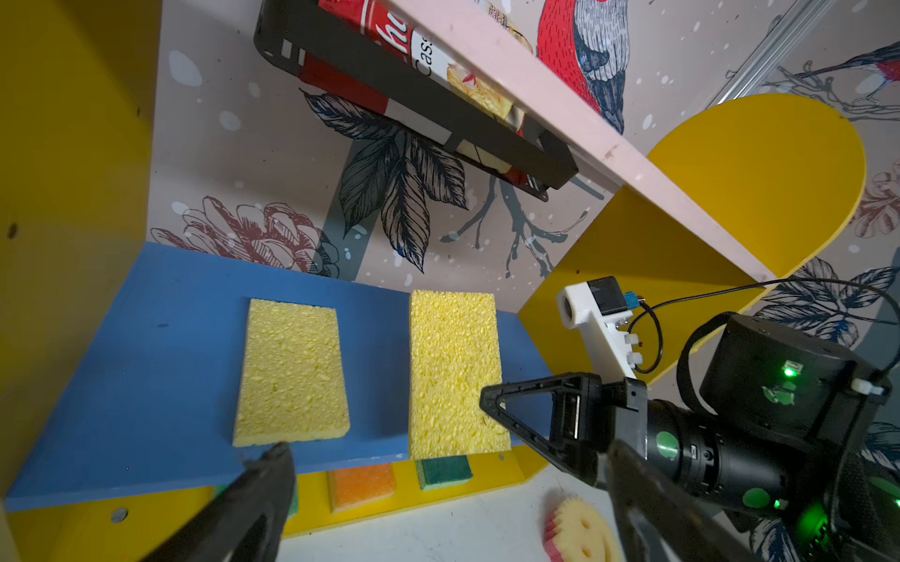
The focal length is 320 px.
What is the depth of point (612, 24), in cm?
50.8
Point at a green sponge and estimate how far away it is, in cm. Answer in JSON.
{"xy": [442, 473], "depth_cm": 39.9}
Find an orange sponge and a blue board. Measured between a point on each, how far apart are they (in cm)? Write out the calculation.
Orange sponge: at (357, 486), depth ≈ 33.7 cm
Blue board: at (136, 436), depth ≈ 19.1 cm
Gap across the image ≈ 15.2 cm
Depth gap = 33.7 − 19.1 = 14.6 cm
Total distance = √(gap across the image² + depth gap²) = √(15.2² + 14.6²) = 21.1 cm
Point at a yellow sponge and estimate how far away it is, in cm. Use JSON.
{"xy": [292, 404], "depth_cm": 23.6}
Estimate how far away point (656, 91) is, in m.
0.61
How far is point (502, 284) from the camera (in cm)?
81.9
